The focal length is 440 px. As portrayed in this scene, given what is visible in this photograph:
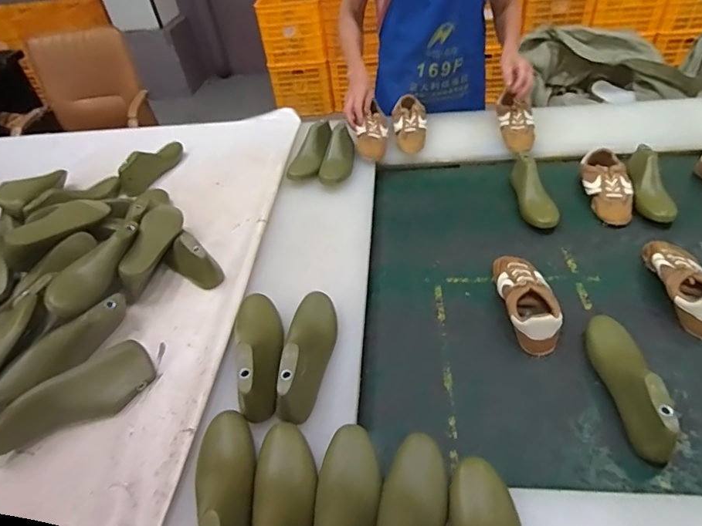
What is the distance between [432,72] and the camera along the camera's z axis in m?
1.26

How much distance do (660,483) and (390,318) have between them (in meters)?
0.46

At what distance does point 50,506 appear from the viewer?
61.4cm

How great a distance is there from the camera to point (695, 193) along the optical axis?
102.1 cm

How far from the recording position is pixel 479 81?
1.34 m

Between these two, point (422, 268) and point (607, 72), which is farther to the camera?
point (607, 72)

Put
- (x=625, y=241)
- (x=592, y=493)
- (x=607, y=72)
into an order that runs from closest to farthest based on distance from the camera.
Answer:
(x=592, y=493)
(x=625, y=241)
(x=607, y=72)

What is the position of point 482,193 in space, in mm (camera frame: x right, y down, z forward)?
(335, -178, 1123)

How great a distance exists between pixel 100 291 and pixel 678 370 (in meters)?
1.00

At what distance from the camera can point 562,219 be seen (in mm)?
1001

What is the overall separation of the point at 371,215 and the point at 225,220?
0.34m

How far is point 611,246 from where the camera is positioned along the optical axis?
0.92 meters

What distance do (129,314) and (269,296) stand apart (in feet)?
0.89

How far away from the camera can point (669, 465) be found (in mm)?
603

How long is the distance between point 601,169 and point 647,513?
764 mm

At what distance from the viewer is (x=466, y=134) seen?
47.96 inches

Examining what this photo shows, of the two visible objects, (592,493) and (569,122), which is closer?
(592,493)

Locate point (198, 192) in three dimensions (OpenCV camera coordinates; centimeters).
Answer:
(-39.9, -18.5, 116.8)

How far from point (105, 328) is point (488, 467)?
64.9cm

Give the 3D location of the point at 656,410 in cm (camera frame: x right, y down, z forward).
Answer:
(40.4, 19.5, 57.7)

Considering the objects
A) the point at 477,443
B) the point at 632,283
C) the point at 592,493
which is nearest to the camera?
the point at 592,493

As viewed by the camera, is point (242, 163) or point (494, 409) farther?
point (242, 163)

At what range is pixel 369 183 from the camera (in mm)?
1135
